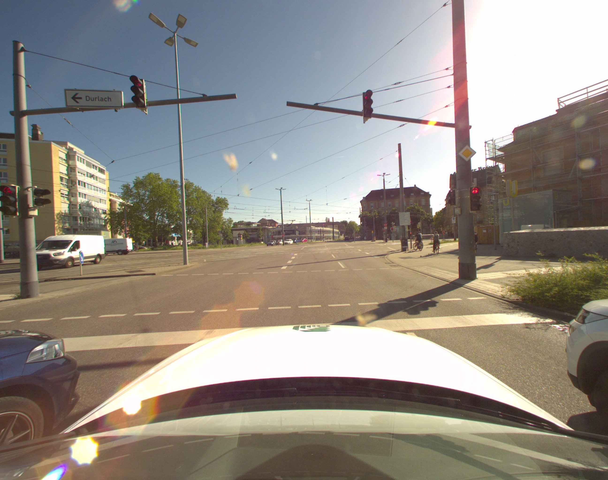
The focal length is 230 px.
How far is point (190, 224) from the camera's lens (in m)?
62.8

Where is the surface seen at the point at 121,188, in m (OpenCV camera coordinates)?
(-47.08, -12.53, 57.36)

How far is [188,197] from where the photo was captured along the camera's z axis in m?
66.0

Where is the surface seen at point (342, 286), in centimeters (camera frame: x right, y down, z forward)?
(109, 151, 728)

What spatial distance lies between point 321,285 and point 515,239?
12.4 meters

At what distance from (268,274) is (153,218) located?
5829 cm

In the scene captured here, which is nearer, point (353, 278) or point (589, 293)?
point (589, 293)

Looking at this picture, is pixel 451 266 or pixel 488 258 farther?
pixel 488 258

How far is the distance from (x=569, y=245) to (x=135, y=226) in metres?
75.0

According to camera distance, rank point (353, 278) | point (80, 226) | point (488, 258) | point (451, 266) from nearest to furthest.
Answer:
1. point (353, 278)
2. point (451, 266)
3. point (488, 258)
4. point (80, 226)

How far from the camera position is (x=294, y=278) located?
9257 mm

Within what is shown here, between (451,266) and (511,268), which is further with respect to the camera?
(451,266)

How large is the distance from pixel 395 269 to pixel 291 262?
6.89 meters

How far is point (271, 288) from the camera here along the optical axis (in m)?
7.31

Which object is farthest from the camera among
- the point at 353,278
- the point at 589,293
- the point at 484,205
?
the point at 484,205

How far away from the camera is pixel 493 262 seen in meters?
10.8

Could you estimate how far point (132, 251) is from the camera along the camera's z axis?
123ft

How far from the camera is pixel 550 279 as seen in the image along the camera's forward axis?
4.87 m

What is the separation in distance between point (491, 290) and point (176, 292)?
9003 mm

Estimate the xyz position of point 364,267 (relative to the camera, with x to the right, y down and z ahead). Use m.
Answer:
(2.94, 1.51, 11.92)

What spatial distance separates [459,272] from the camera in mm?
8130

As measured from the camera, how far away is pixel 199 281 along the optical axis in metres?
8.80

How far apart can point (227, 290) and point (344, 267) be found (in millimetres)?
6783
